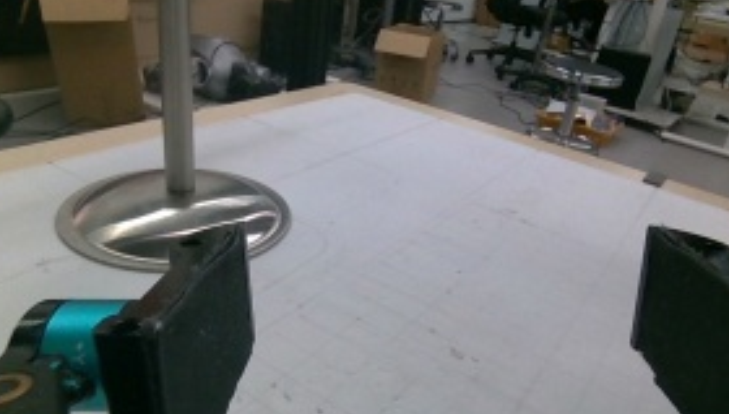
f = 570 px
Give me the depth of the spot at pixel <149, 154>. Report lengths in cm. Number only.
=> 48
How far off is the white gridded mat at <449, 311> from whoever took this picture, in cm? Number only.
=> 33
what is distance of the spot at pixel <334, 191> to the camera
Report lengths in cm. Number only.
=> 46
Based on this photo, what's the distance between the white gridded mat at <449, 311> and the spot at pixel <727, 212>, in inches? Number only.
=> 15
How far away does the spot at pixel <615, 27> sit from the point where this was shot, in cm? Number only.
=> 392
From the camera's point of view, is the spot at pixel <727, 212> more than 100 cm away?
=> No.
